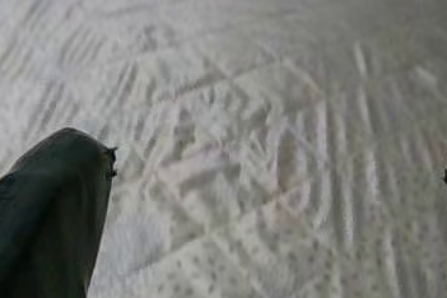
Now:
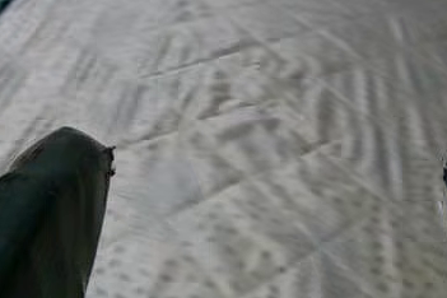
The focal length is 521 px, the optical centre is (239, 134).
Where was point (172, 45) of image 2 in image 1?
[137, 79]
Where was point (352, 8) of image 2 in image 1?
[318, 35]
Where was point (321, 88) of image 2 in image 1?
[283, 129]
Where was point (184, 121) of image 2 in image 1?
[146, 168]
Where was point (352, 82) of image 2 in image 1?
[313, 121]
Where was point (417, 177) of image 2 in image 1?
[370, 229]
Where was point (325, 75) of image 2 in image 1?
[287, 114]
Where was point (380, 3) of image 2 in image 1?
[346, 29]
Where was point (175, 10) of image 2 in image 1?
[141, 38]
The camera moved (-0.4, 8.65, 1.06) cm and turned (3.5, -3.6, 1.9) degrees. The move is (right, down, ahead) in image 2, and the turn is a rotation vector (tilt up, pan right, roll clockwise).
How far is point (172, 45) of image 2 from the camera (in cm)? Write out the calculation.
Match in image 1: (137, 79)
Lens distortion: small
Without the rotation = (137, 79) rotated by (-3.5, 3.6, -1.9) degrees = (170, 114)
Disparity in y = 114 - 45 = 69 px
Pixels from centre = 114 - 134 = -20 px
Depth = (focal length × move down - pixels from centre × move ahead) / disparity = (521 × 8.65 - (-20) × 1.06) / 69 = (4506.65 - (-21.2)) / 69 = 4527.85 / 69 = 65.6 cm
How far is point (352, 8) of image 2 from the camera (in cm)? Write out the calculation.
Match in image 1: (318, 35)
Lens distortion: small
Without the rotation = (318, 35) rotated by (-3.5, 3.6, -1.9) degrees = (348, 64)
Disparity in y = 64 - 8 = 56 px
Pixels from centre = 64 - 134 = -70 px
Depth = (focal length × move down - pixels from centre × move ahead) / disparity = (521 × 8.65 - (-70) × 1.06) / 56 = (4506.65 - (-74.2)) / 56 = 4580.85 / 56 = 81.8 cm
